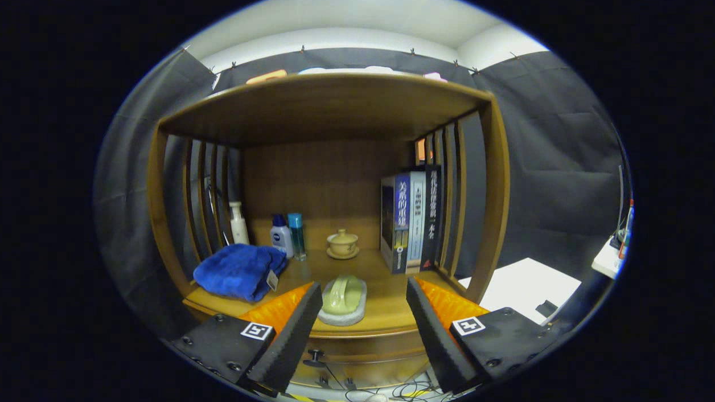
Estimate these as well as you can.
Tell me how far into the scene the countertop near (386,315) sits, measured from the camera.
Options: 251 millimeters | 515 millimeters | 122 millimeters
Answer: 251 millimeters
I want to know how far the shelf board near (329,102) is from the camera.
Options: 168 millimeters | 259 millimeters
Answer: 259 millimeters
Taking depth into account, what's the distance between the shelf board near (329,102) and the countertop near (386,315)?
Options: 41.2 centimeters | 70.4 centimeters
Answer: 41.2 centimeters
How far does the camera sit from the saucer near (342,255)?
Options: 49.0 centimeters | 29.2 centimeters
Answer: 49.0 centimeters
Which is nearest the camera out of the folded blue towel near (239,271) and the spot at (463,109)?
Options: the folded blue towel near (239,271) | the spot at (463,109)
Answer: the spot at (463,109)
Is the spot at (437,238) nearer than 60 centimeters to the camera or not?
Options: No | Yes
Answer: Yes
